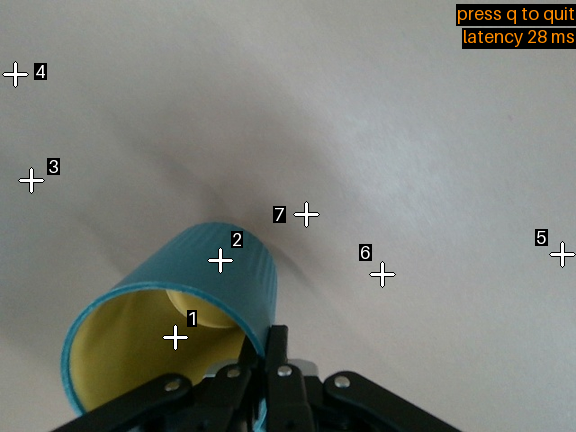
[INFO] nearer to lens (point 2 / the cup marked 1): point 2
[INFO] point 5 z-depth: 23 centimetres
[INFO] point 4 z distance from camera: 22 centimetres
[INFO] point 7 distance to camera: 23 centimetres
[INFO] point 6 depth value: 24 centimetres
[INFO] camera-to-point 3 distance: 24 centimetres
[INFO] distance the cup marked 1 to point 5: 25 centimetres
